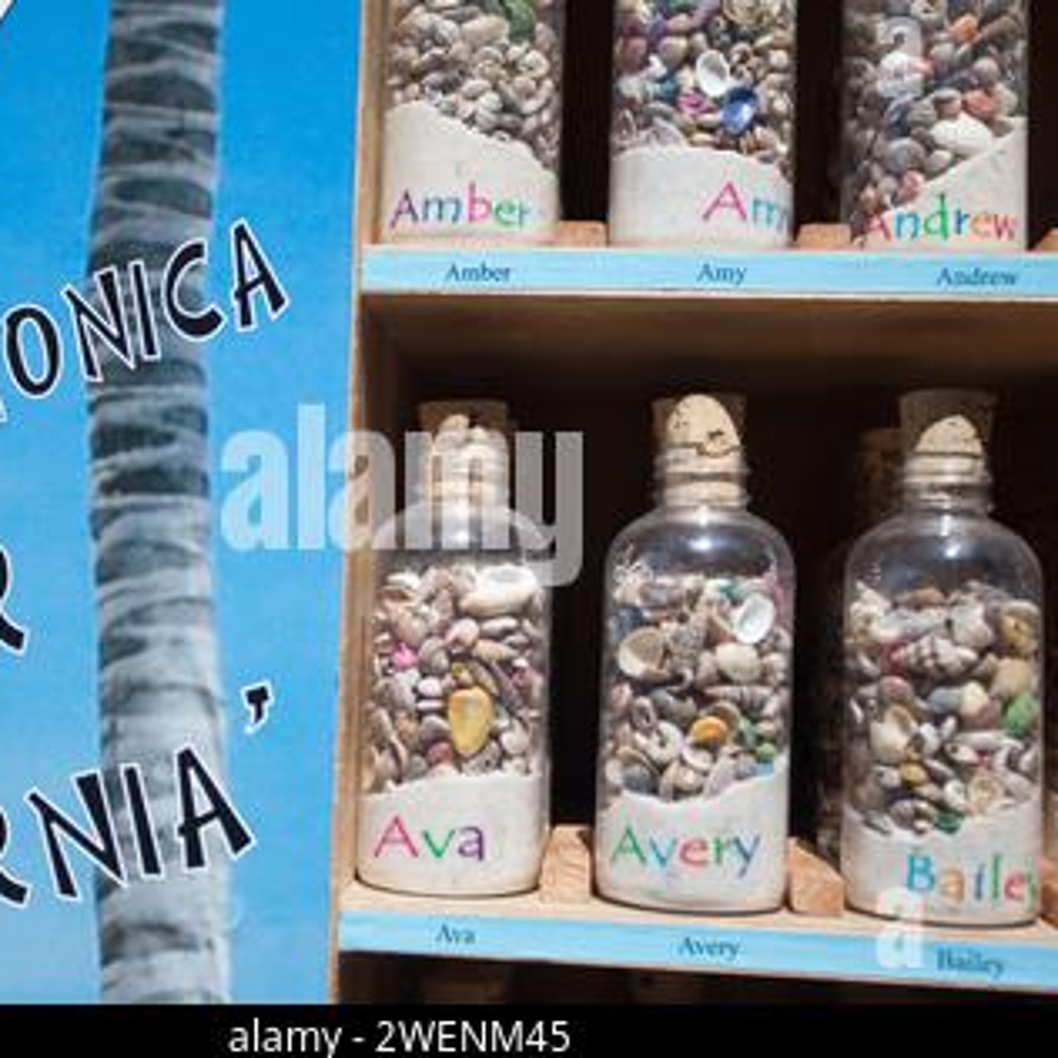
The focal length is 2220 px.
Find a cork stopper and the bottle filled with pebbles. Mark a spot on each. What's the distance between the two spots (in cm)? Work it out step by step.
Cork stopper: pixel (701, 450), depth ≈ 39.9 cm
Bottle filled with pebbles: pixel (942, 694), depth ≈ 38.7 cm
Gap in the image plane ≈ 5.9 cm
Depth gap = 39.9 − 38.7 = 1.2 cm
Straight-line distance = √(gap in the image plane² + depth gap²) = √(5.9² + 1.2²) = 6.0 cm
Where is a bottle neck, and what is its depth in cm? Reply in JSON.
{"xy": [949, 497], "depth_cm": 39.6}
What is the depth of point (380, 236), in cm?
40.6
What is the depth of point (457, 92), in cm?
40.2
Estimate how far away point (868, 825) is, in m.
0.391
